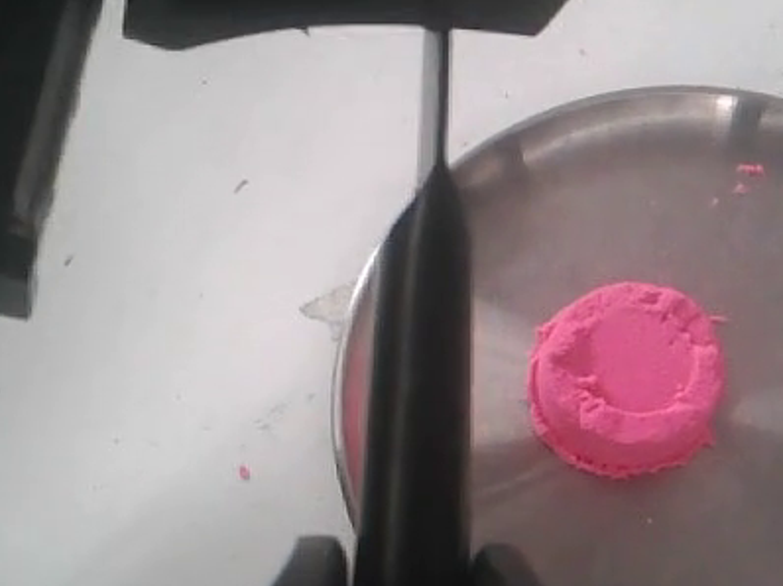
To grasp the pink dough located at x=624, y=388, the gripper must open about 67 millimetres.
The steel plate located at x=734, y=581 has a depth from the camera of 333 millimetres.
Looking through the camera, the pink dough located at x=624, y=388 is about 343 millimetres away.
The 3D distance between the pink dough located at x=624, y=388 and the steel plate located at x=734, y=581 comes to 76 millimetres.
